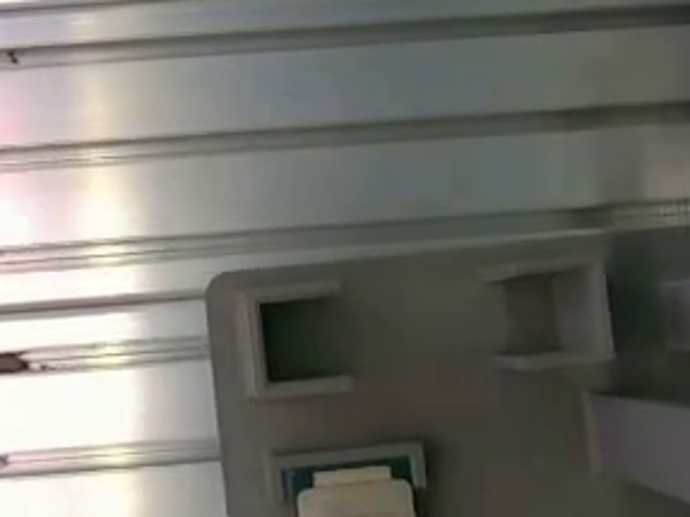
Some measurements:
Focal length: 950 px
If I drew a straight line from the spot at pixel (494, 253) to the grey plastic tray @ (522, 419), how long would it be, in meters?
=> 0.065 m
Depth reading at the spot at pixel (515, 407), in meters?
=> 0.373 m
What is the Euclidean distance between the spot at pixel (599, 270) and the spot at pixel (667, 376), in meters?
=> 0.070 m
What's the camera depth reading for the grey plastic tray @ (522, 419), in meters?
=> 0.373 m
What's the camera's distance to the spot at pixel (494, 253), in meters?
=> 0.376 m
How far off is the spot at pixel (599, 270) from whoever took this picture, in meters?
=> 0.339 m
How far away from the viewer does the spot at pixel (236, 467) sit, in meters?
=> 0.359 m
